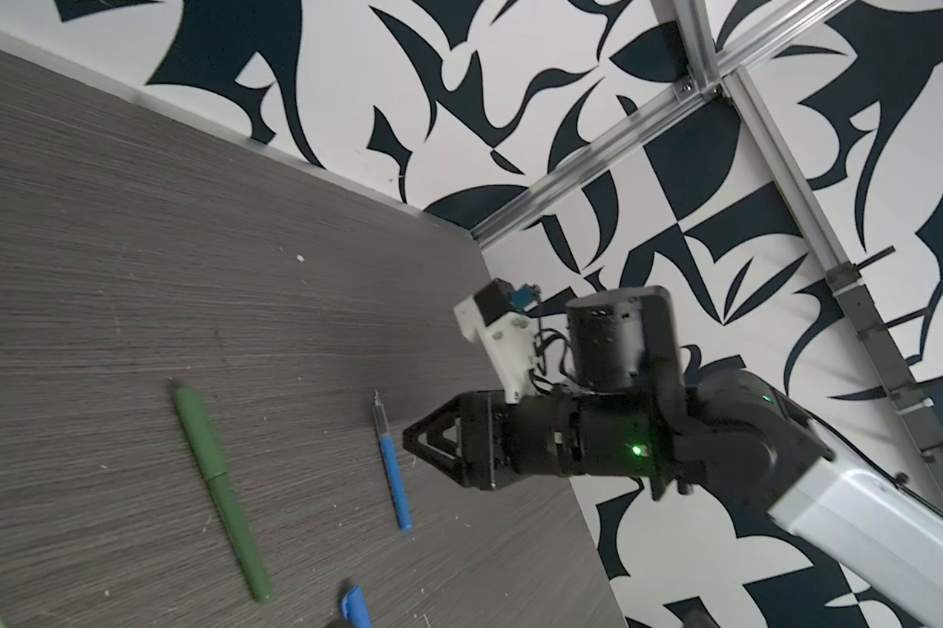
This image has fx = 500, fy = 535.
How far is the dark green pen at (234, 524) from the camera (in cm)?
30.2
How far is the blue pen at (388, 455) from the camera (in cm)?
44.0
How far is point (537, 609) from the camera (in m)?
0.561
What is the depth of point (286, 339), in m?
0.419
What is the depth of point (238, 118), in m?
0.487
